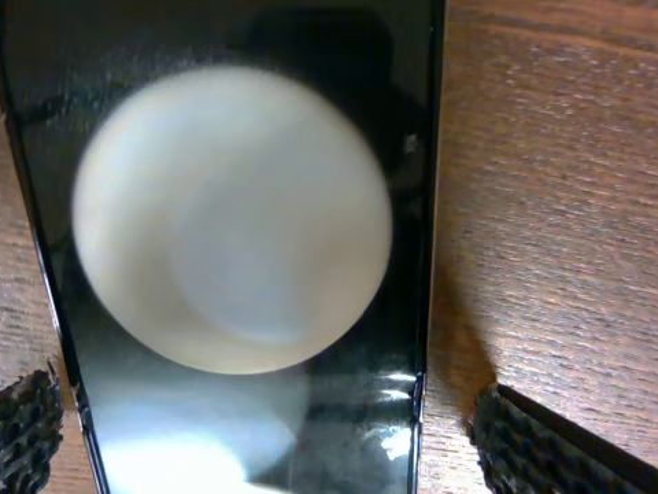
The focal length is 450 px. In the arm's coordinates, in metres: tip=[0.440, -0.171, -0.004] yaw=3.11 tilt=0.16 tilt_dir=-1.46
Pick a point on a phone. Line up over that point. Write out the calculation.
Phone: pixel (307, 427)
Going straight down, the gripper lands at: (271, 403)
Offset right in the image ≈ 0.008 m
Offset up in the image ≈ -0.006 m
Image right, in the arm's axes = (cos(yaw), sin(yaw)) = (cos(3.11), sin(3.11)) = (-1.000, 0.032)
Image up, in the arm's axes = (-sin(yaw), cos(yaw)) = (-0.032, -1.000)
Move = offset right · image right + offset up · image up = 0.008 · (-1.000, 0.032) + (-0.006) · (-0.032, -1.000) = (-0.008, 0.006) m
Goal = tip + move = (0.440, -0.171) + (-0.008, 0.006) = (0.432, -0.165) m
Distance to move = √((-0.008)² + 0.006²) = 0.010 m
Lined up to begin with (within 0.02 m)? 0.010 < 0.02, so yes
